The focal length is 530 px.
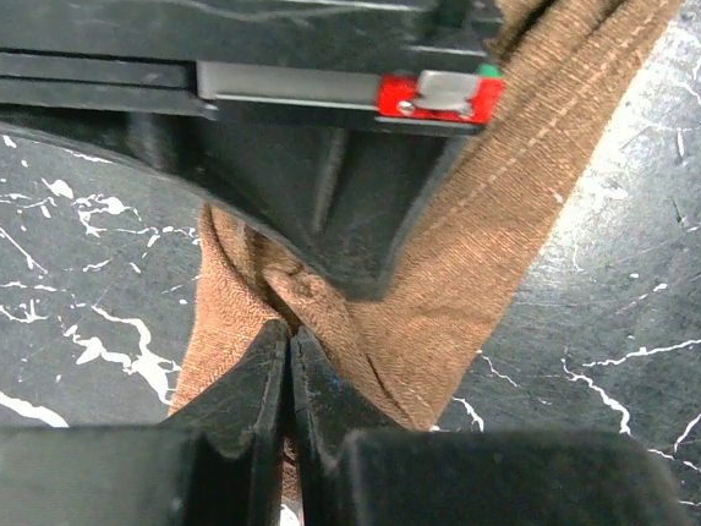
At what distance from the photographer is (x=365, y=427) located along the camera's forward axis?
78 mm

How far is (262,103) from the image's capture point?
8.5cm

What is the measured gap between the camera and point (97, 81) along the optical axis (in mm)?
87

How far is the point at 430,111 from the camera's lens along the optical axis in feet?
0.293

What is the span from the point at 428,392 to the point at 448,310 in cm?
2.8

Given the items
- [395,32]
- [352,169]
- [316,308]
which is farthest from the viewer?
[316,308]

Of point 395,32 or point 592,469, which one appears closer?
point 592,469

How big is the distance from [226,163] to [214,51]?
0.048 m

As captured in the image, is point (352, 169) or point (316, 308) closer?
point (352, 169)

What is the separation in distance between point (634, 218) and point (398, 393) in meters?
0.092

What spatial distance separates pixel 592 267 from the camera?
176 mm

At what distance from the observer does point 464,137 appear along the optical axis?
102 mm

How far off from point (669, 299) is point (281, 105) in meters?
0.148

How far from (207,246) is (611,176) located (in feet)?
0.419

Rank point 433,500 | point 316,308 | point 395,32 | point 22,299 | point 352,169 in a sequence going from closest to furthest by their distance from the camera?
point 433,500, point 395,32, point 352,169, point 316,308, point 22,299

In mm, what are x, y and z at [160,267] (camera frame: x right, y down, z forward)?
(-69, 2, 188)

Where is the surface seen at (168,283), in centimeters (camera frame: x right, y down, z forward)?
(-6.7, 0.7, 18.8)

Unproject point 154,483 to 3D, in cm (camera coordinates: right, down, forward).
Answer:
(-1.2, 1.3, 3.1)

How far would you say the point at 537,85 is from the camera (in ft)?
0.501

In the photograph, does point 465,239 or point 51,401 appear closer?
point 465,239

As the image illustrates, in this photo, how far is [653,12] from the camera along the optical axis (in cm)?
15.4

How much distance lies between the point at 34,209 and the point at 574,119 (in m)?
0.186

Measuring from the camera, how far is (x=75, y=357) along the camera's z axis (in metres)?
0.196
